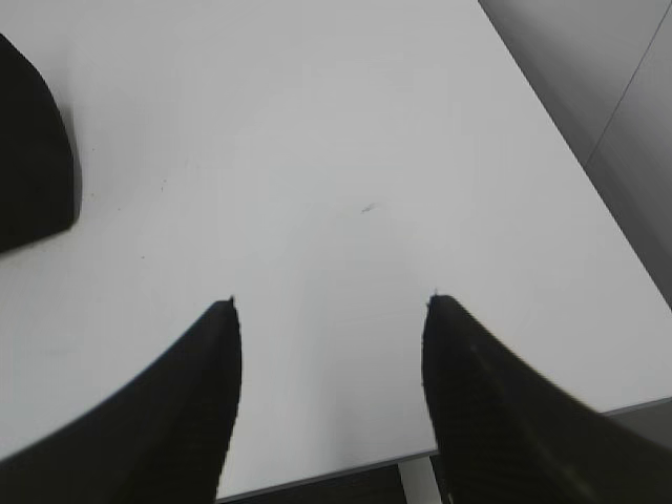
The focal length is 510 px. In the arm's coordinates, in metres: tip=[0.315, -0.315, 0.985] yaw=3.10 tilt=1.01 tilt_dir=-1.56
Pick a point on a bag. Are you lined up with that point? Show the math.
Bag: pixel (32, 158)
Going straight down, the gripper lands at: (358, 477)
Error right in the image ~ -0.216 m
Error up in the image ~ 0.198 m
Image right, in the arm's axes = (cos(yaw), sin(yaw)) = (cos(3.10), sin(3.10)) = (-0.999, 0.042)
Image up, in the arm's axes = (-sin(yaw), cos(yaw)) = (-0.042, -0.999)
Move = error right * image right + error up * image up = -0.216 * (-0.999, 0.042) + 0.198 * (-0.042, -0.999) = (0.207, -0.207) m
New position = tip + move = (0.315, -0.315) + (0.207, -0.207) = (0.522, -0.522) m
Length of the move = sqrt(0.207**2 + (-0.207)**2) = 0.293 m
Lined up (within 0.02 m)? 0.293 >= 0.02, so no
